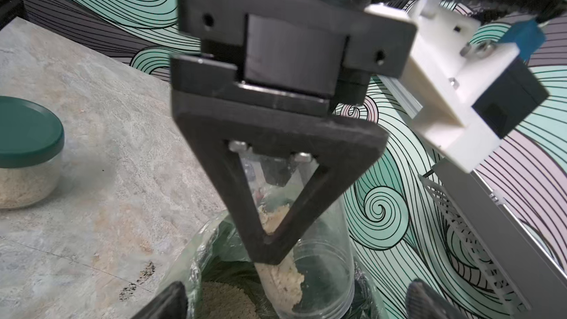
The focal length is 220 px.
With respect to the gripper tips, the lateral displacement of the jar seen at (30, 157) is 28.8 cm left.
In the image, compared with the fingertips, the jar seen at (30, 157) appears higher.
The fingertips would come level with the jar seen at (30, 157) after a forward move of 15.6 cm.
